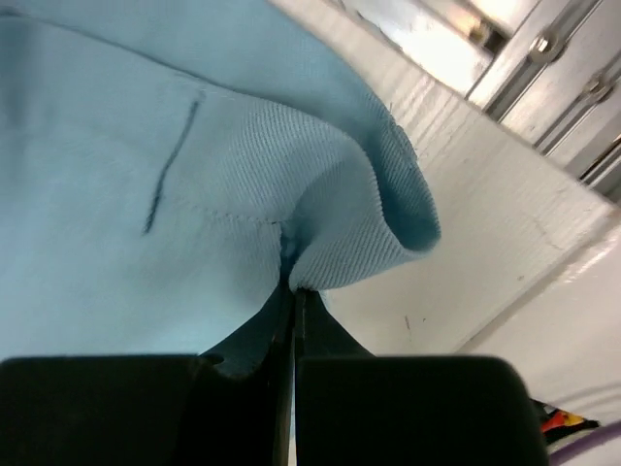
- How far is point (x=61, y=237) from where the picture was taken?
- Estimated at 16.7 centimeters.
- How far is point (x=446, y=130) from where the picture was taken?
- Estimated at 14.8 centimeters.
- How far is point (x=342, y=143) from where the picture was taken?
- Estimated at 13.7 centimeters.
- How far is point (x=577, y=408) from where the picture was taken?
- Estimated at 24.8 centimeters.
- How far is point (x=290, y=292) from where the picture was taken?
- Estimated at 12.4 centimeters.
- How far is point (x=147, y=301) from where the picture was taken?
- Estimated at 18.3 centimeters.
